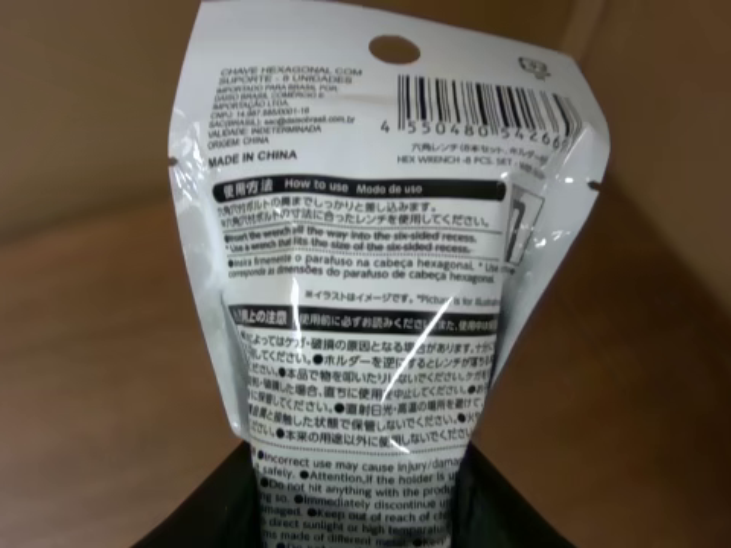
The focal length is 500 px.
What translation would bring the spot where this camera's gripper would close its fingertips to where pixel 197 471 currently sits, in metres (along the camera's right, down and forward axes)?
(-0.110, 0.096, 0.229)

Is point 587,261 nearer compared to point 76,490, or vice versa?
point 76,490

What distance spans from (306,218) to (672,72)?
0.45 m

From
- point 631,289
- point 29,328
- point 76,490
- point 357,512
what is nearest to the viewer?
point 357,512

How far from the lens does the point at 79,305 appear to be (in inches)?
15.05

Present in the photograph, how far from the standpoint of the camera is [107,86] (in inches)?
13.41

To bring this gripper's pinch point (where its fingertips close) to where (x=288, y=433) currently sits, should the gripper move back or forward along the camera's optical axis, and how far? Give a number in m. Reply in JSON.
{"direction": "back", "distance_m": 0.020}

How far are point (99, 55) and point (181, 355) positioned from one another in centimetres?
21.3

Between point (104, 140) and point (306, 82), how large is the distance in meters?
0.36

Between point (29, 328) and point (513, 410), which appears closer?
point (513, 410)

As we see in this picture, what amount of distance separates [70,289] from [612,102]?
1.641ft

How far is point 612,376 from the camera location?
362 mm

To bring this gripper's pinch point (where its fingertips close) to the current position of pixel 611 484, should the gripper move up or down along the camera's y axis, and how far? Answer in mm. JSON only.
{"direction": "down", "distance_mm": 103}

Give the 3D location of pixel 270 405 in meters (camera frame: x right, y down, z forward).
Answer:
(-0.015, 0.020, 0.075)

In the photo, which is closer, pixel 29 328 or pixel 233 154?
pixel 233 154

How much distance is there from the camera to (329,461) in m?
0.07

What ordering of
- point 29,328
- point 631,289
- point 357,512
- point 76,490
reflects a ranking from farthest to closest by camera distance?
1. point 631,289
2. point 29,328
3. point 76,490
4. point 357,512

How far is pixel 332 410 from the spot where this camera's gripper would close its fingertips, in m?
0.03

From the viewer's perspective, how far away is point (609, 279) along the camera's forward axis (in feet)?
1.33

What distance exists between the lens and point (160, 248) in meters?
0.41

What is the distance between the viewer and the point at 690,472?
1.078 ft

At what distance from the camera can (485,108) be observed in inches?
3.13

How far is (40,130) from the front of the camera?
1.147 ft

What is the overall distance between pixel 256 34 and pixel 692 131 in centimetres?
42.9

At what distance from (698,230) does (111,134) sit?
47.8 cm

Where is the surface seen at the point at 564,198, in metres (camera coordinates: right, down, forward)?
(0.033, -0.012, 0.081)

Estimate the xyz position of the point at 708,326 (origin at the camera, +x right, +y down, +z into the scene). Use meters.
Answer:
(0.267, 0.041, 0.385)
